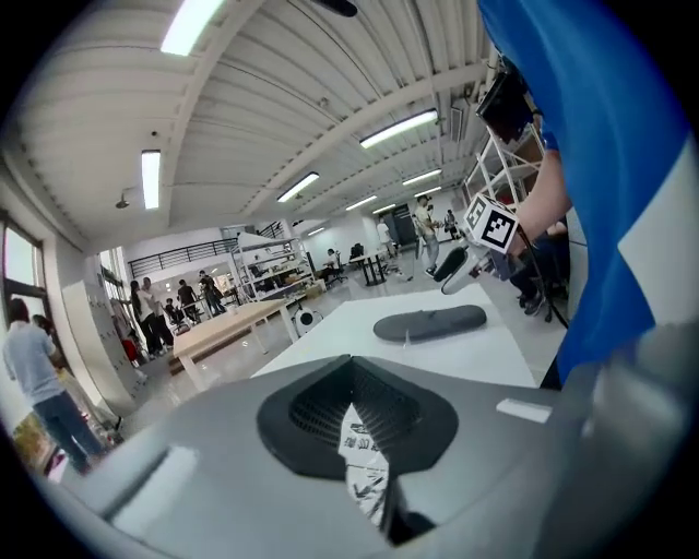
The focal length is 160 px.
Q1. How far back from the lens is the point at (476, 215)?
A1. 23.7 centimetres

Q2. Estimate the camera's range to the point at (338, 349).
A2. 43.6 centimetres

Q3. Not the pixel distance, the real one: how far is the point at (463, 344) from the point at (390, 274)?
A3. 449.9 centimetres

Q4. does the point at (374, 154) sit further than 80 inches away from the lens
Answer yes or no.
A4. yes

